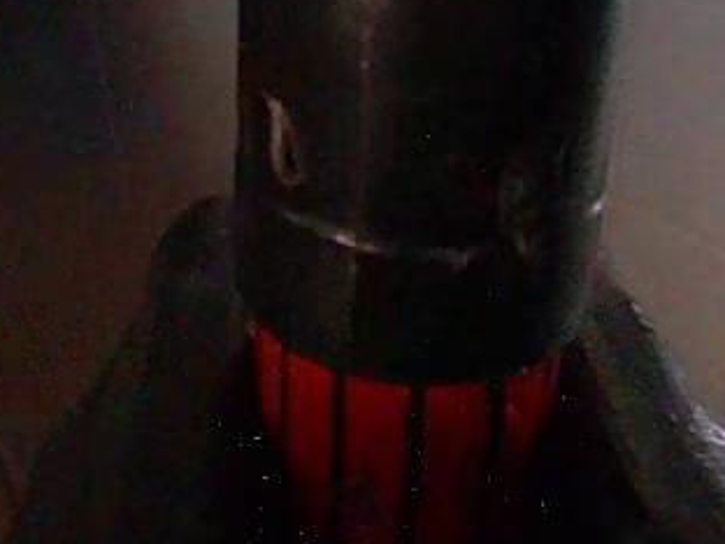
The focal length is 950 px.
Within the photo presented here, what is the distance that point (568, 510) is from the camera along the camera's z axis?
0.07 metres

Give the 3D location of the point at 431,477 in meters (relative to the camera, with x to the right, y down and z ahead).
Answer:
(0.004, 0.013, 0.064)

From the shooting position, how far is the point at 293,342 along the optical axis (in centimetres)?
6.2

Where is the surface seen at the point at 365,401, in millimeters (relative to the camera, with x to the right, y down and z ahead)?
(0, 8, 62)

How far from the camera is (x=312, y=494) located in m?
0.07

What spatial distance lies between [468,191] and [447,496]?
0.072 feet

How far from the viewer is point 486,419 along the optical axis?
0.207 ft

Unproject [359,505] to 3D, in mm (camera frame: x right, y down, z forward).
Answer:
(0, 16, 66)

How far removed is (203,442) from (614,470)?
2.6 cm

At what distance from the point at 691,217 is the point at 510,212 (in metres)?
0.87

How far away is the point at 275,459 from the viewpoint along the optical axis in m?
0.07

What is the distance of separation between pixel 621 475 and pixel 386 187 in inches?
0.94

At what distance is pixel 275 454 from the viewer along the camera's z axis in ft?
0.22

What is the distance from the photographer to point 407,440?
0.206 feet

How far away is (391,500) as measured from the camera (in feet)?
0.21

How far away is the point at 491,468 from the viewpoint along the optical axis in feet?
0.21
